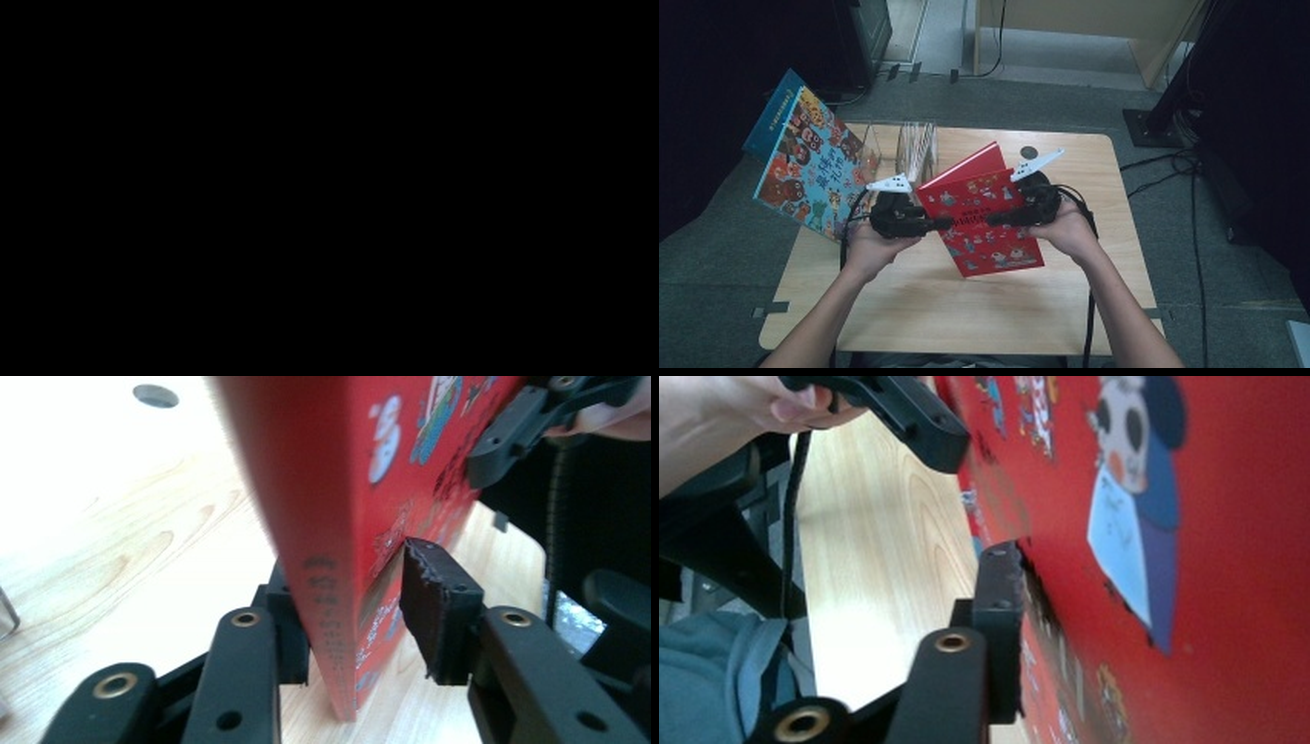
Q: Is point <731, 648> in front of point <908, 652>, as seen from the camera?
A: No.
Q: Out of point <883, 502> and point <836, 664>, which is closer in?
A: Point <836, 664>.
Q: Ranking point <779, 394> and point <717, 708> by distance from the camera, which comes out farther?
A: Point <717, 708>.
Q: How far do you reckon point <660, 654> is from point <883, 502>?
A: 20.5 cm.
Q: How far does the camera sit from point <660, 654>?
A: 33.6 cm.
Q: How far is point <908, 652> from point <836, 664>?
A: 6.2 cm.
